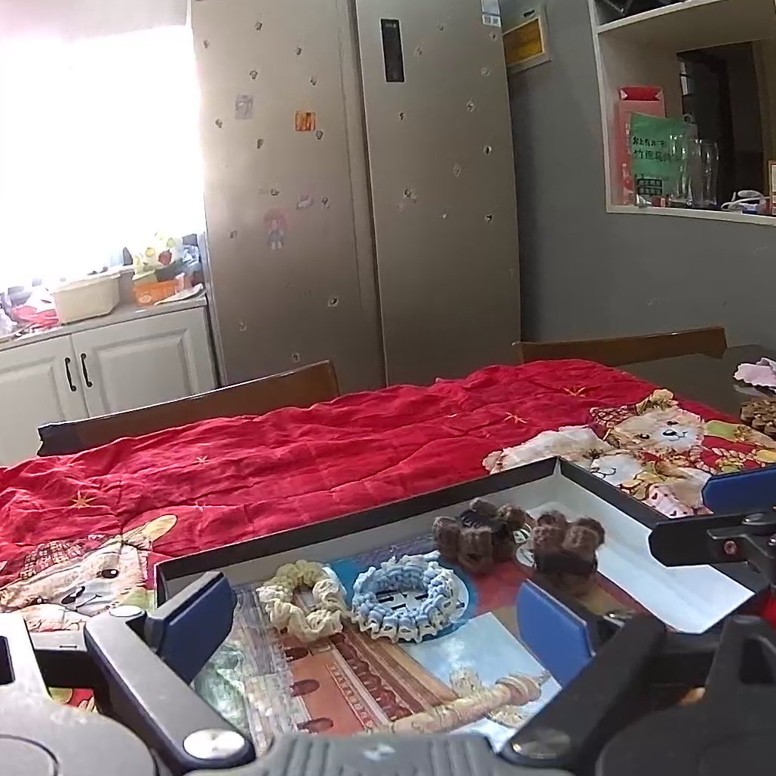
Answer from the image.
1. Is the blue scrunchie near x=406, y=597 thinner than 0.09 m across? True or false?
true
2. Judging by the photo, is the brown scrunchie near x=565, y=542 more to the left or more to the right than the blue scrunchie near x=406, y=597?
right
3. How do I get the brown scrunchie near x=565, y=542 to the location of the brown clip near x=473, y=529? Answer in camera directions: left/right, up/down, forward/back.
left: 0.047 m, up: 0.002 m, forward: 0.046 m
